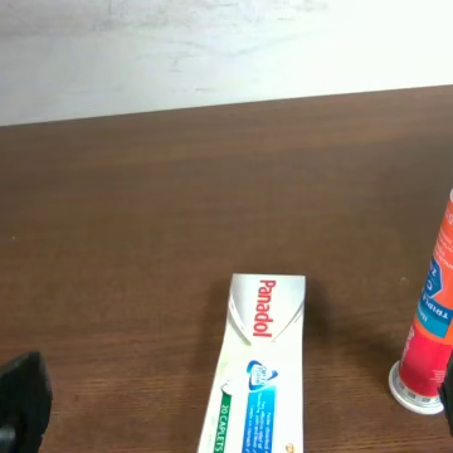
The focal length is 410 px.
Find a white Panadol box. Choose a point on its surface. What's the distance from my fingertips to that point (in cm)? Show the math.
Where the fingertips would meet: pixel (246, 371), depth ≈ 9.5 cm
White Panadol box: pixel (253, 417), depth ≈ 20.4 cm
Ahead = object depth - fingertip depth = 20.4 - 9.5 = 10.9 cm
Right of the fingertips ≈ 0.2 cm
Down from the fingertips ≈ 6.2 cm
Straight-line distance = √(ahead² + right² + down²) = √(10.9² + 0.2² + 6.2²) = 12.5 cm
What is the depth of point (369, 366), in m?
0.25
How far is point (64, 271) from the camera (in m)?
0.34
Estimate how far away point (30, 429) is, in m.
0.09
